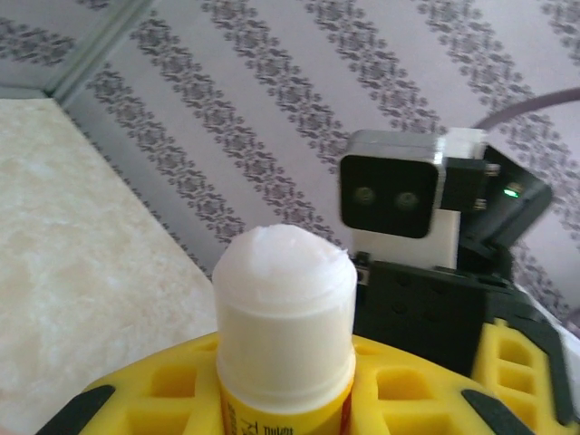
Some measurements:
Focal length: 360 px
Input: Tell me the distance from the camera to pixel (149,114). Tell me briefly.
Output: Looks like 68.4 centimetres.
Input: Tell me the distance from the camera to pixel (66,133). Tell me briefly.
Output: Looks like 61.4 centimetres.
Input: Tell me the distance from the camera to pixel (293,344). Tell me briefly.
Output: Looks like 5.0 centimetres.
